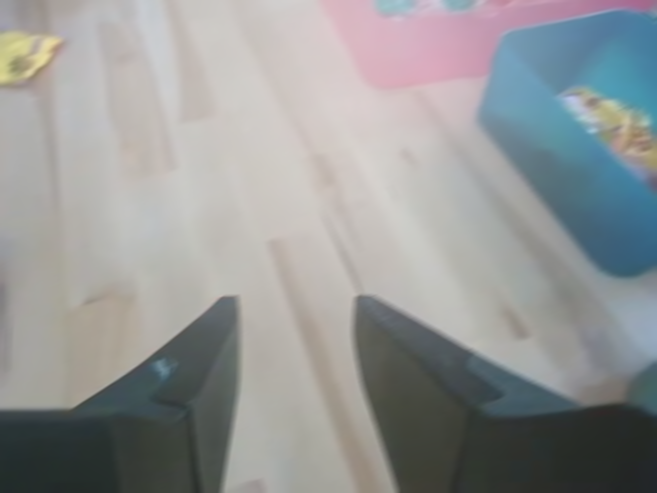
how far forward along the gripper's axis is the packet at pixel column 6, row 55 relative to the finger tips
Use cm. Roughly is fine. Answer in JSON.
{"estimate_cm": 33}
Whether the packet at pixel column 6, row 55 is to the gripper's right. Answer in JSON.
{"estimate": false}
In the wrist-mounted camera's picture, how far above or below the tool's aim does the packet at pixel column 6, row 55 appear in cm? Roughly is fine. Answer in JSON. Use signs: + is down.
{"down_cm": -7}
